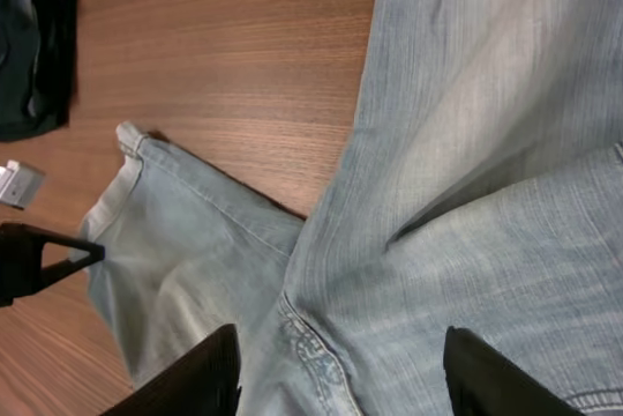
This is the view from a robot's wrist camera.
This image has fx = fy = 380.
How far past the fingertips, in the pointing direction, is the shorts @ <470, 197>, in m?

0.167 metres

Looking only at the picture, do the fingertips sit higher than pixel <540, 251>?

no

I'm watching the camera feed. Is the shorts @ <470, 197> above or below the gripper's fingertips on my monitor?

above

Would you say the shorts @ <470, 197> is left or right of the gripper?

right

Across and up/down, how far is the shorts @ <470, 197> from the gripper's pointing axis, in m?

right: 0.081 metres and down: 0.030 metres

